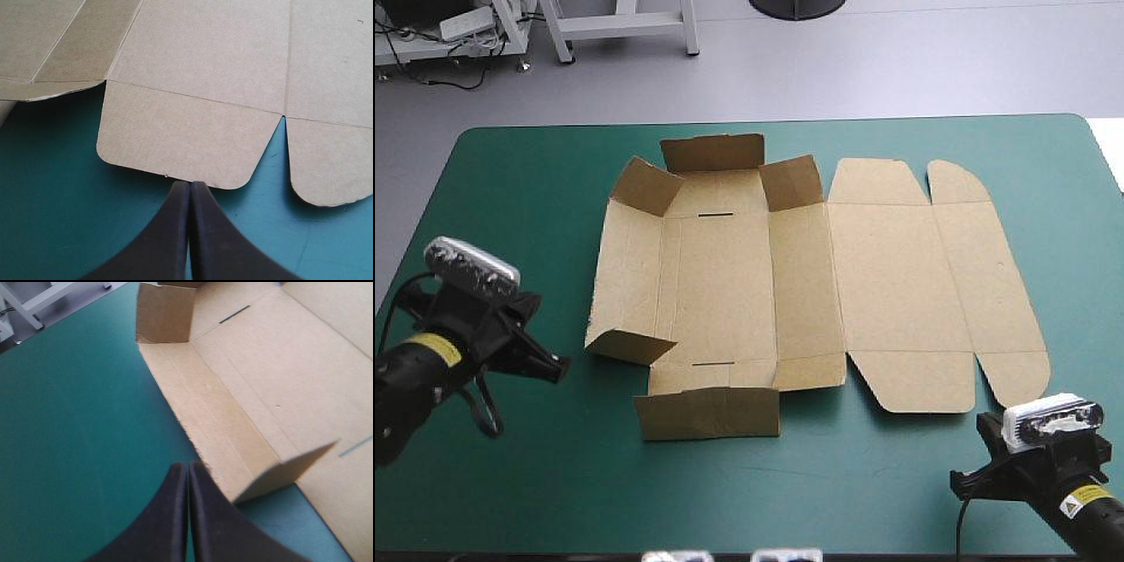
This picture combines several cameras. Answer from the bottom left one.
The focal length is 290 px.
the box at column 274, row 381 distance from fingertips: 32.9 cm
